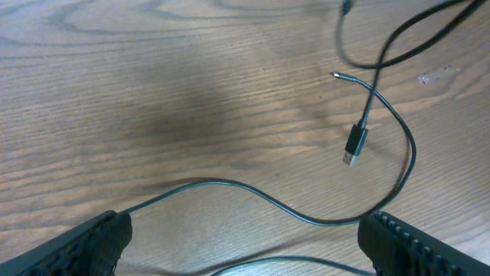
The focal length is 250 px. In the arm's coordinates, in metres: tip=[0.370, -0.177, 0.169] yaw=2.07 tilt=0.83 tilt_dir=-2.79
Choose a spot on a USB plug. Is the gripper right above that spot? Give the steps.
USB plug: at (357, 134)
Where the gripper would land: (217, 230)
Offset right in the picture ≈ 0.170 m
Offset up in the picture ≈ 0.116 m
Picture right, in the arm's axes = (cos(yaw), sin(yaw)) = (cos(2.07), sin(2.07)) = (-0.479, 0.878)
Picture up, in the arm's axes = (-sin(yaw), cos(yaw)) = (-0.878, -0.479)
Move = offset right × picture right + offset up × picture up = 0.170 × (-0.479, 0.878) + 0.116 × (-0.878, -0.479) = (-0.183, 0.094) m
New position = tip + move = (0.370, -0.177) + (-0.183, 0.094) = (0.187, -0.083) m
Length of the move = √((-0.183)² + 0.094²) = 0.206 m
Lined up (within 0.02 m)? 0.206 ≥ 0.02, so no
